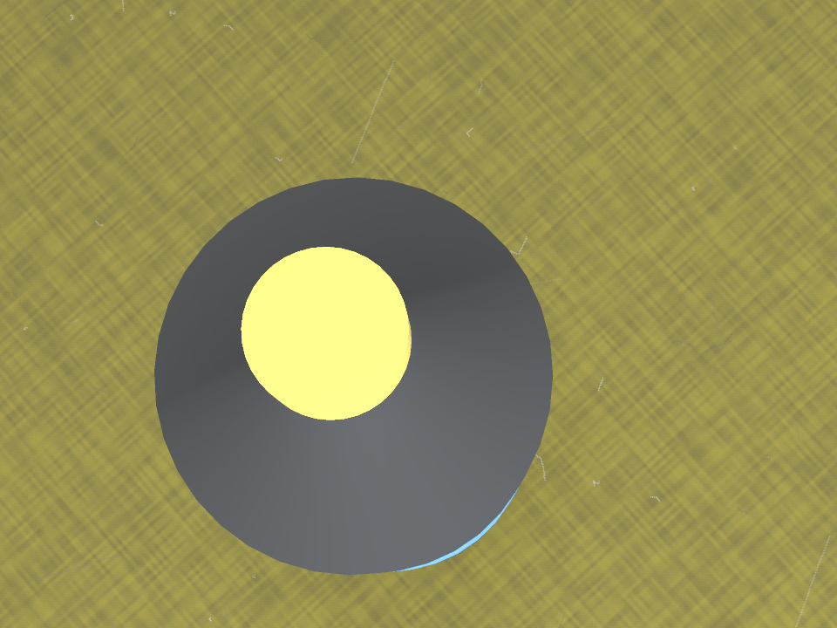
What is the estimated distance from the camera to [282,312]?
0.335 metres

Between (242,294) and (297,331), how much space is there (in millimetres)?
44

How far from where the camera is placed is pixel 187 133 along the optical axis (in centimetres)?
65.9

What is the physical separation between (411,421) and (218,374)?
4.2 cm

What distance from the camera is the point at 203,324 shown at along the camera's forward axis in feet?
1.276

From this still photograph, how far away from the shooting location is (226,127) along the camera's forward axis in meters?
0.659

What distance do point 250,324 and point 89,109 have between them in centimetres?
34.6

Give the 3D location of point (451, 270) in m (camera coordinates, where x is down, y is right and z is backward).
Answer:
(-0.009, 0.007, -0.385)

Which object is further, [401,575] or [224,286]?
[401,575]

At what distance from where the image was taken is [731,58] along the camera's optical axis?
656 millimetres

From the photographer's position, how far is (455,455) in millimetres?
383

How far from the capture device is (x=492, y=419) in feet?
1.274

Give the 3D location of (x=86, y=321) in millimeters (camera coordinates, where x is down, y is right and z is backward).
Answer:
(3, -116, -651)

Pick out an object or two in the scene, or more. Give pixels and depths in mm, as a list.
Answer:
- bottle (354, 377): 333 mm

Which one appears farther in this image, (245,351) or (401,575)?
(401,575)

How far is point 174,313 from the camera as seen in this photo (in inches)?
16.09

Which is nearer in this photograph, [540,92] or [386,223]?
[386,223]
